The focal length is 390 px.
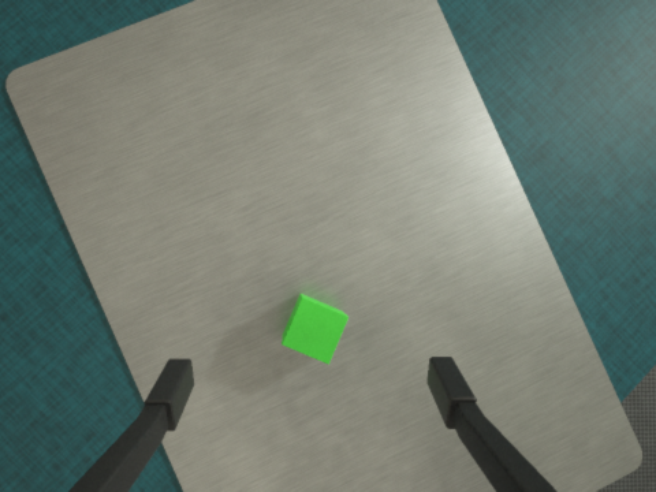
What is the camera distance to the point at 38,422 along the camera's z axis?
10.12 inches

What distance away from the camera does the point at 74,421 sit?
10.22 inches

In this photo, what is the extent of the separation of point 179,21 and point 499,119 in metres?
0.24

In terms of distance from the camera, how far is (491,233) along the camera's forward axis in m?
0.29

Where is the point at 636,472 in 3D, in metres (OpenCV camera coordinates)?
(0.911, 0.669, 1.200)

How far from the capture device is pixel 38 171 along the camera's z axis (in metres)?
0.26

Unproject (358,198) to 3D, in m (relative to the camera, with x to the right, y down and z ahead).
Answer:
(0.022, -0.034, 0.285)

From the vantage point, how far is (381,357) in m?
0.28

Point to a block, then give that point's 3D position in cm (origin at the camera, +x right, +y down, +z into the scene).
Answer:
(315, 328), at (-0.8, 5.2, 24.5)

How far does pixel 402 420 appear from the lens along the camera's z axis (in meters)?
0.28

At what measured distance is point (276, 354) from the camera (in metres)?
0.27

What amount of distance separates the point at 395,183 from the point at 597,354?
196mm

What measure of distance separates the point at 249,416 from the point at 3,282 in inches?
7.48

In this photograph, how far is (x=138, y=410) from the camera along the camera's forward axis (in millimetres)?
264

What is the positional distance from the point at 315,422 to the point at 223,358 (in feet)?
0.26

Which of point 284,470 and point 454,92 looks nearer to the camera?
point 284,470
